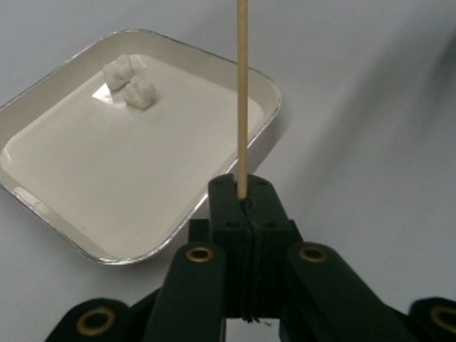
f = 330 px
- If you subtract the horizontal image position of the thin wooden skewer @ (242,190) from that of the white marshmallow @ (140,95), measured from the left edge, is the result positive?
= no
- Between the claim that the white marshmallow @ (140,95) is further left than the thin wooden skewer @ (242,190) and the claim that the thin wooden skewer @ (242,190) is further left than the white marshmallow @ (140,95), which is mistaken, the first claim or the second claim?
= the second claim
- Relative to the thin wooden skewer @ (242,190), does the white marshmallow @ (140,95) belong to the foreground or the background of the shot?
= the background
- If the white tray @ (108,164) were pushed a little toward the right edge of the frame, would it get farther from the centre?
= no
